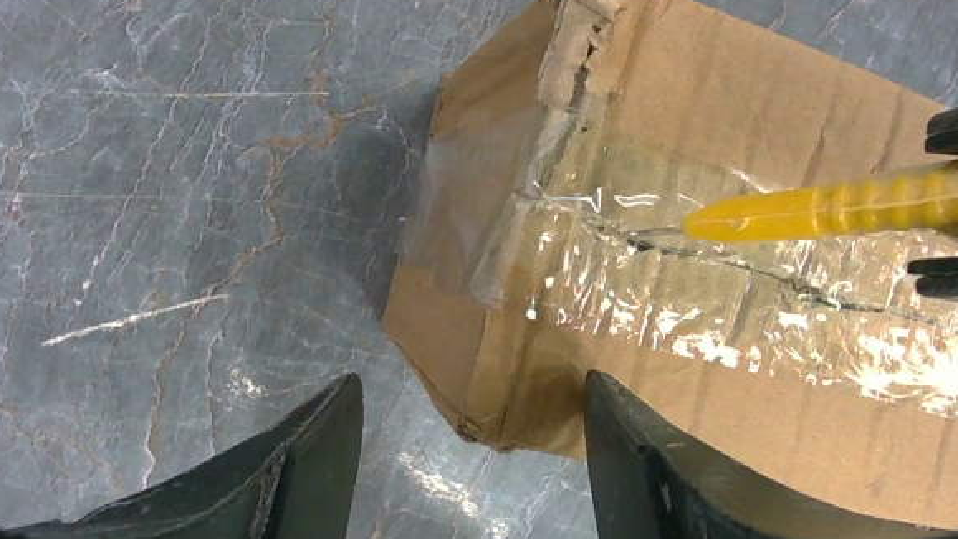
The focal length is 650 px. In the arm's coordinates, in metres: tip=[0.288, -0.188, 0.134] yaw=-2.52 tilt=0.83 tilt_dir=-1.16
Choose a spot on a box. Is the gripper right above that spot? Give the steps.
Box: pixel (624, 106)
Where the gripper would land: (470, 389)
Offset right in the image ≈ 0.033 m
Offset up in the image ≈ 0.064 m
Image right, in the arm's axes = (cos(yaw), sin(yaw)) = (cos(-2.52), sin(-2.52)) = (-0.813, -0.582)
Image up, in the arm's axes = (-sin(yaw), cos(yaw)) = (0.582, -0.813)
Move = offset right × image right + offset up × image up = 0.033 × (-0.813, -0.582) + 0.064 × (0.582, -0.813) = (0.010, -0.071) m
Target = tip + move = (0.288, -0.188) + (0.010, -0.071) = (0.298, -0.259) m
Distance to move = √(0.010² + (-0.071)²) = 0.072 m
Lined up (within 0.02 m)? 0.072 ≥ 0.02, so no
